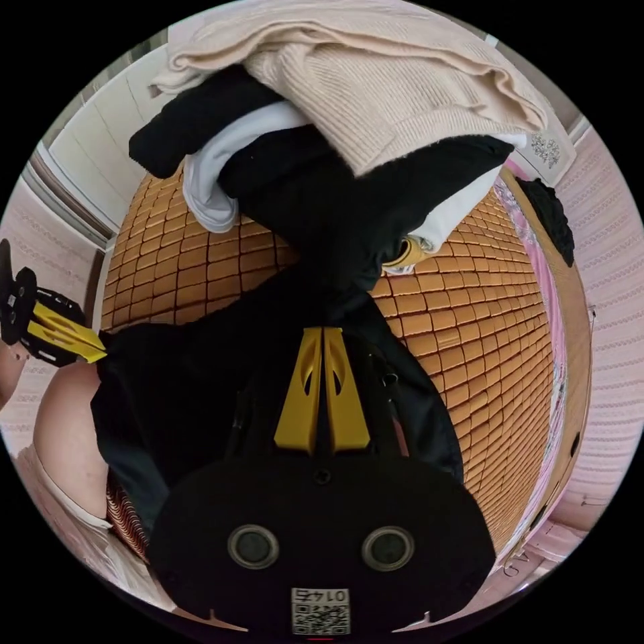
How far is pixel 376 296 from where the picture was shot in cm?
20.3

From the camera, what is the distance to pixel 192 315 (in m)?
0.164

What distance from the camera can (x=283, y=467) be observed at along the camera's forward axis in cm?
4.5

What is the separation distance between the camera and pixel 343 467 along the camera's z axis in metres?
0.045

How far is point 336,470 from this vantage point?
4.5cm
